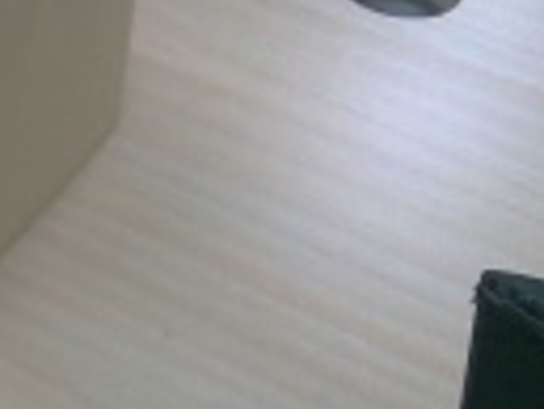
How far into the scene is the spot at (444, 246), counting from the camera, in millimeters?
The depth is 285mm.
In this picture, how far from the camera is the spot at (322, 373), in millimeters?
That's 246mm.
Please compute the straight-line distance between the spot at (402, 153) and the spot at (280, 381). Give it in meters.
My estimate is 0.100m.
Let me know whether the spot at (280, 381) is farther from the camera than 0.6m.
No
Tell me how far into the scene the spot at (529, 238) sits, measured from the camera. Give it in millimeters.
Maybe 294mm.
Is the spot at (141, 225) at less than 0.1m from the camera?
No
